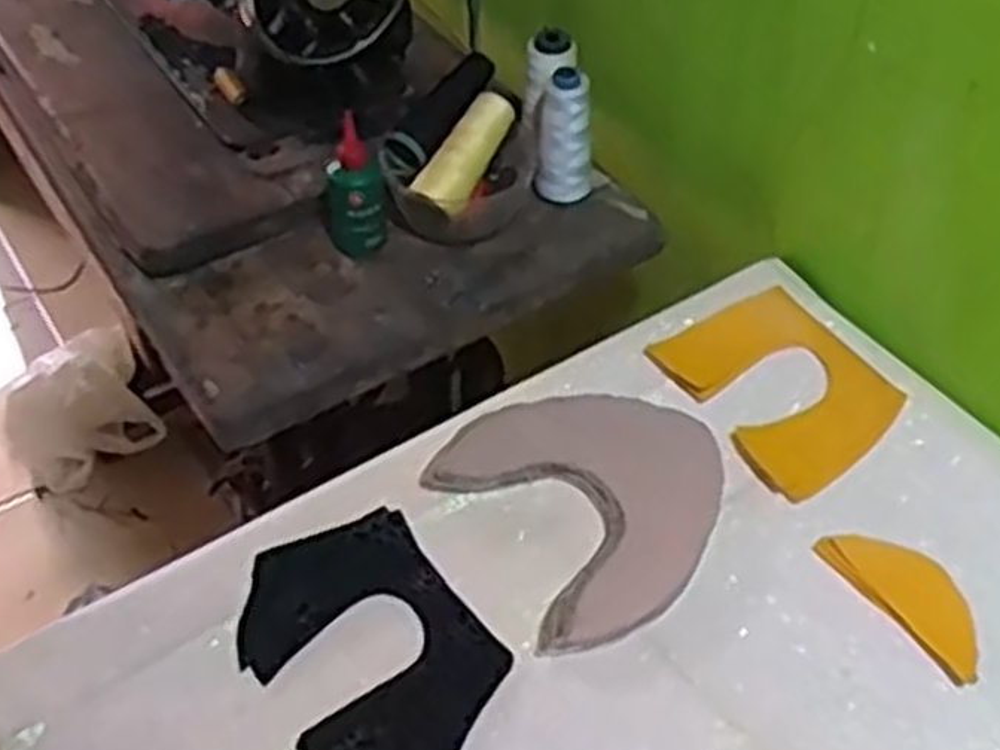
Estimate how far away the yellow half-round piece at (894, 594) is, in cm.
70.7
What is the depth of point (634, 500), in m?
0.740
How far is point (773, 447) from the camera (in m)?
0.812
